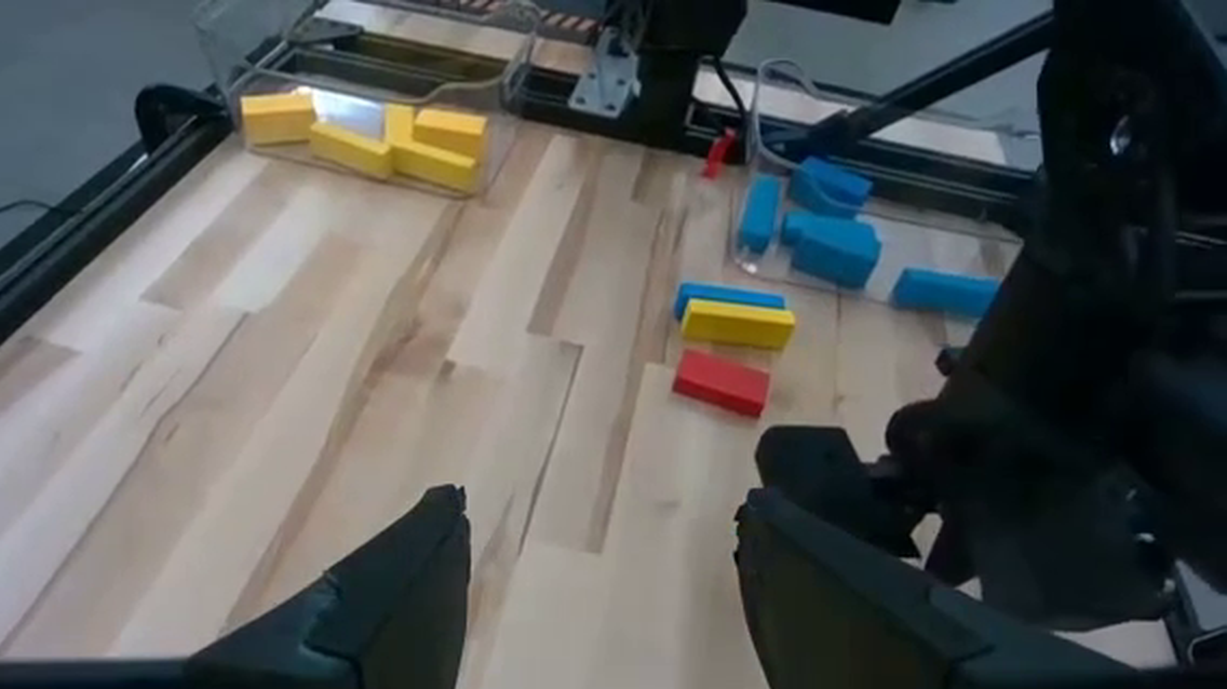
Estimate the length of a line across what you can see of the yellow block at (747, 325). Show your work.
Physical size: about 7.7 cm
Edges: (683, 318), (790, 331)
Size in the image = sqrt((790 - 683)^2 + (331 - 318)^2) = 108 px
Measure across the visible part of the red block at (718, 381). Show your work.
Physical size: about 6.0 cm
Edges: (678, 368), (766, 397)
Size in the image = sqrt((766 - 678)^2 + (397 - 368)^2) = 93 px
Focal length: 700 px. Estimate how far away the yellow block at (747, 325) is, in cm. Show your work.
Depth = focal length * physical size / size in the image = 700 * 7.7 / 108 = 49.9 cm
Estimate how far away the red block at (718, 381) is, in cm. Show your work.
Depth = focal length * physical size / size in the image = 700 * 6.0 / 93 = 45.2 cm
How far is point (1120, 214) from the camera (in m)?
0.216
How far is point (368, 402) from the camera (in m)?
0.445
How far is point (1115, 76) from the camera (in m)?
0.213
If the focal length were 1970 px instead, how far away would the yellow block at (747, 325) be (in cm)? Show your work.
Depth = focal length * physical size / size in the image = 1970 * 7.7 / 108 = 140.5 cm
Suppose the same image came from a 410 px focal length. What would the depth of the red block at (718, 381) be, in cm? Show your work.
Depth = focal length * physical size / size in the image = 410 * 6.0 / 93 = 26.5 cm
